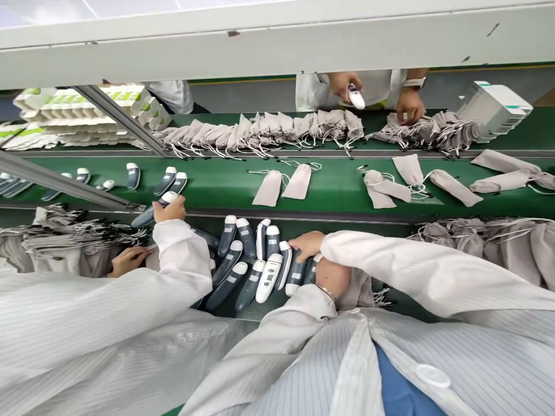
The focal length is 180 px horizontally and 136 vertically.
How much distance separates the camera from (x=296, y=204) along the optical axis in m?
0.598

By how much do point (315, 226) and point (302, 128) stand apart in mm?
536

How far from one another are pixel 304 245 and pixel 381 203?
1.009 feet

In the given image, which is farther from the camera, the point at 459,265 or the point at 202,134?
the point at 202,134

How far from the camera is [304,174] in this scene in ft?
2.042

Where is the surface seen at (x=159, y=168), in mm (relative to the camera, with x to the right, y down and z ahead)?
(-498, -225, 819)

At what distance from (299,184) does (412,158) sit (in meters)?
0.423

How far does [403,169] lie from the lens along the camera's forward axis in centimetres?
59.4

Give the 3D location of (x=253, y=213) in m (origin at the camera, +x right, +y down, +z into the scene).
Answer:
(-0.074, 0.022, 0.585)

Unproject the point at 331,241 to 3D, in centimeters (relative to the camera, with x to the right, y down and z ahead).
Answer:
(10.4, 8.5, 33.8)

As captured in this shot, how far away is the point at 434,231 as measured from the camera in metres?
0.425

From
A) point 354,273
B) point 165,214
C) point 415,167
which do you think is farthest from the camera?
point 415,167

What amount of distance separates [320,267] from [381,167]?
0.531 meters

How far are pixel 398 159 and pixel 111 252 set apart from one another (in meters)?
1.023

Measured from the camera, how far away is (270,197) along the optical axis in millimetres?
604

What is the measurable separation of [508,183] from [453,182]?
0.163 metres

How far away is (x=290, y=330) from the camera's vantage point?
28.6 cm

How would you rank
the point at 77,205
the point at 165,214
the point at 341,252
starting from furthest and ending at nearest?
the point at 77,205, the point at 165,214, the point at 341,252

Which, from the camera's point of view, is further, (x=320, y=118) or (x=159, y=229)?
(x=320, y=118)

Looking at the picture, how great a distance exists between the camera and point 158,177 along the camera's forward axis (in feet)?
2.571

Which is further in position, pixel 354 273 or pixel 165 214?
pixel 165 214

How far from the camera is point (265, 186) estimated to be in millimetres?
618

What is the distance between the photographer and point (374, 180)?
0.518m
